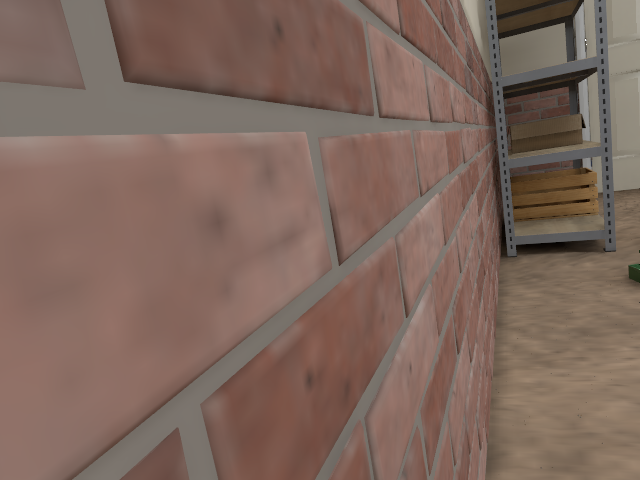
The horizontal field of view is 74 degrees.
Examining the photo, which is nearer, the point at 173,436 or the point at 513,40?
the point at 173,436

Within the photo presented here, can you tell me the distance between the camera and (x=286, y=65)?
0.175 metres

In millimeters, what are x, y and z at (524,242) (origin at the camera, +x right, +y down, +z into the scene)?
(927, 11, 1930)

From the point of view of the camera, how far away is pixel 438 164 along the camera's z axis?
51.8cm

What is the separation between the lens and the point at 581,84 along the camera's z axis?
118.52 inches

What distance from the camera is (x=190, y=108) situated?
0.123m

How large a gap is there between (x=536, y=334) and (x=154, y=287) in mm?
1313

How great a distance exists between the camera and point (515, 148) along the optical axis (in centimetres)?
215.2

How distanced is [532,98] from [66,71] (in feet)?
11.890

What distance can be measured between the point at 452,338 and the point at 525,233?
1634mm

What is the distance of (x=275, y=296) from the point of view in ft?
0.505

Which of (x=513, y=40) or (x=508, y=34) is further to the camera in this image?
(x=513, y=40)

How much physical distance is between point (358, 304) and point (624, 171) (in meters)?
3.585

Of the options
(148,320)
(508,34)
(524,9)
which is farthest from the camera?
(508,34)

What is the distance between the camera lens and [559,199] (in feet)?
6.879

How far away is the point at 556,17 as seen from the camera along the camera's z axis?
2394mm

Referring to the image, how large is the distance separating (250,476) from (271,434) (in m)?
0.015

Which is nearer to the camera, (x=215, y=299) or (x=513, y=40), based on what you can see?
(x=215, y=299)

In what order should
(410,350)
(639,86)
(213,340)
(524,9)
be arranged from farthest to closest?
(639,86), (524,9), (410,350), (213,340)

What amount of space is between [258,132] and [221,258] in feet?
0.174

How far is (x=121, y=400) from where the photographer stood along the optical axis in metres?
0.092

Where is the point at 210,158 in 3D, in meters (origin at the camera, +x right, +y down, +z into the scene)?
(-0.033, -0.024, 0.127)

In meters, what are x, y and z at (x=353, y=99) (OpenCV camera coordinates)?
(0.020, -0.082, 0.249)
